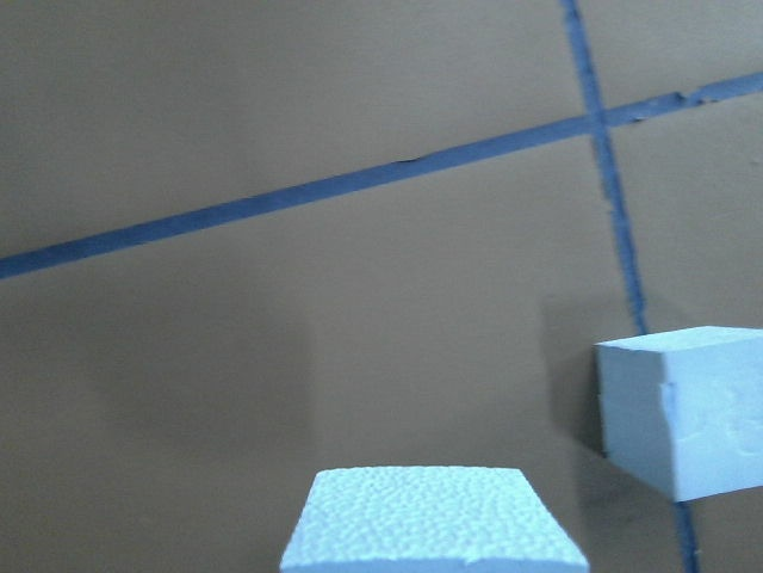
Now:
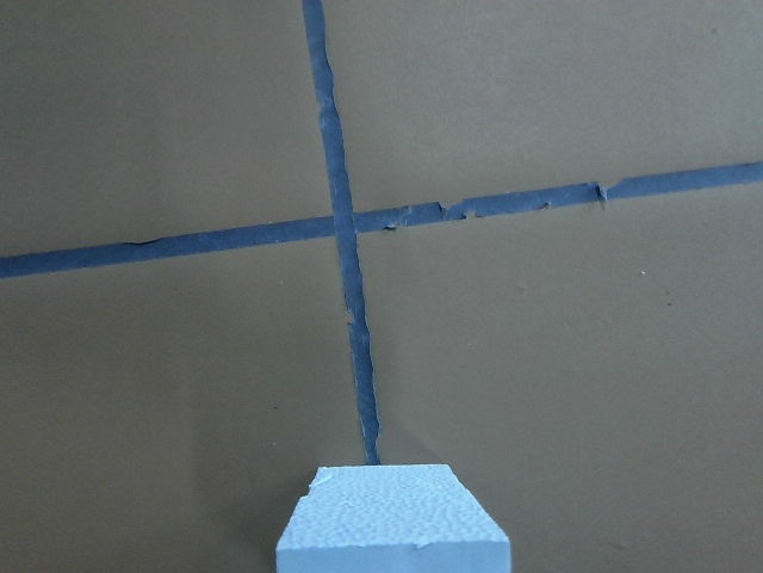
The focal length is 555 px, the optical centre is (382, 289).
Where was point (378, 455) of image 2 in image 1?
[645, 326]
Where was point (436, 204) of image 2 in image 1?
[677, 94]
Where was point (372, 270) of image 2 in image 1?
[625, 161]
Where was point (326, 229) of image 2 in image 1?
[579, 128]
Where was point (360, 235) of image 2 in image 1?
[611, 130]
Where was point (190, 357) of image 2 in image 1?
[473, 258]
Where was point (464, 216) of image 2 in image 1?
[702, 102]
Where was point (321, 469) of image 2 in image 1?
[606, 343]
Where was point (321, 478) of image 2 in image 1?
[624, 345]
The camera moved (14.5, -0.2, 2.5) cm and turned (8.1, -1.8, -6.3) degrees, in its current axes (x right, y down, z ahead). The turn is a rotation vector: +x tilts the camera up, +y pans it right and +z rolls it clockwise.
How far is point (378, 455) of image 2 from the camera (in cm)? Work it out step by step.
Match in image 1: (645, 326)
Lens distortion: small
Corrected for the turn = (645, 326) rotated by (-8.1, 1.8, 6.3) degrees = (663, 438)
Shift in x = 663 - 378 = 285 px
Pixels from centre = 663 - 382 = 281 px
Depth = (focal length · move right - pixels from centre · move ahead) / shift = (555 · 14.5 - 281 · 2.5) / 285 = (8047.5 - 702.5) / 285 = 7345 / 285 = 25.8 cm
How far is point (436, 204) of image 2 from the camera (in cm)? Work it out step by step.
Match in image 1: (677, 94)
Lens distortion: small
Corrected for the turn = (677, 94) rotated by (-8.1, 1.8, 6.3) degrees = (704, 209)
Shift in x = 704 - 436 = 268 px
Pixels from centre = 704 - 382 = 322 px
Depth = (focal length · move right - pixels from centre · move ahead) / shift = (555 · 14.5 - 322 · 2.5) / 268 = (8047.5 - 805) / 268 = 7242.5 / 268 = 27.0 cm
